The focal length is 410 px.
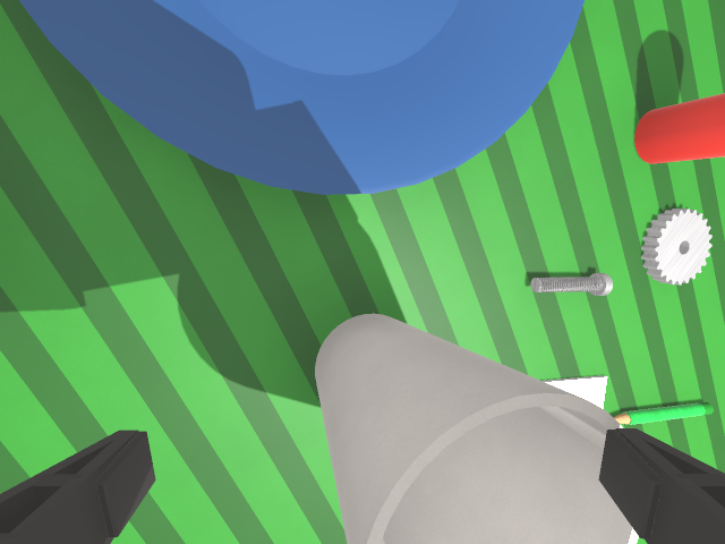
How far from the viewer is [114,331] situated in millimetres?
165

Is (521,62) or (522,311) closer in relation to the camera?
(521,62)

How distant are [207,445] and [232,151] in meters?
0.13

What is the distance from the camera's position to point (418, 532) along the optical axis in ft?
0.45

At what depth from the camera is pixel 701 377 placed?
0.888 feet

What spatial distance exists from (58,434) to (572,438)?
18.9cm

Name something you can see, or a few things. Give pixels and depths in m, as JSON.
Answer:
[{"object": "pen", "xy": [664, 413], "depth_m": 0.255}, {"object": "gear", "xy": [676, 246], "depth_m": 0.234}, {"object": "cup", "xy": [479, 476], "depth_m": 0.148}, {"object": "bolt", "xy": [570, 285], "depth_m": 0.215}]

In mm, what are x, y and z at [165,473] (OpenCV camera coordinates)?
(-86, 88, 180)

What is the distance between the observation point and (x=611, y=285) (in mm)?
220

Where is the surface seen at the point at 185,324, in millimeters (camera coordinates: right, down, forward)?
(-75, 22, 172)

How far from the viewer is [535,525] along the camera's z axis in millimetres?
125

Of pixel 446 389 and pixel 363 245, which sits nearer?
pixel 446 389

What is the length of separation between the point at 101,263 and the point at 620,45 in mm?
267

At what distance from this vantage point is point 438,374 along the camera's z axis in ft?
0.35

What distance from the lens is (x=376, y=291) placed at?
19.5 centimetres

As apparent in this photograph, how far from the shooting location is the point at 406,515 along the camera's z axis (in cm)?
14.2

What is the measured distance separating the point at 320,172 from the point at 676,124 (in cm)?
18.0

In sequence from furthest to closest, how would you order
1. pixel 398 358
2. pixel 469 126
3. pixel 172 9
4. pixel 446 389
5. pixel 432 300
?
pixel 432 300, pixel 469 126, pixel 172 9, pixel 398 358, pixel 446 389
